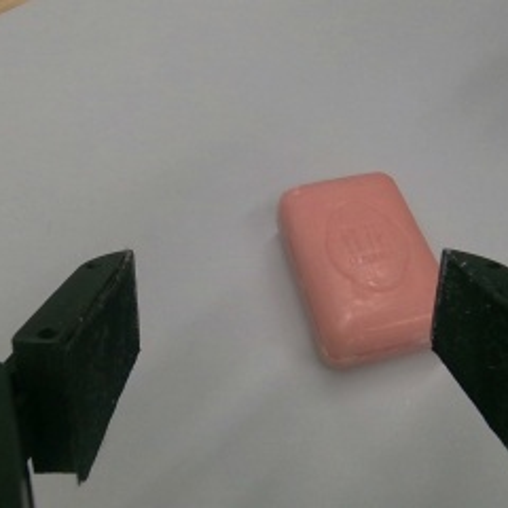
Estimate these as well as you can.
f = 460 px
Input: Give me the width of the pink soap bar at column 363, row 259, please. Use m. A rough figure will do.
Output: 0.05 meters
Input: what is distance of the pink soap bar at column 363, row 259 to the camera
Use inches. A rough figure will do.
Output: 7 inches
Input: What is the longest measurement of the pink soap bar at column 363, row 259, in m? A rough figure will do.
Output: 0.08 meters
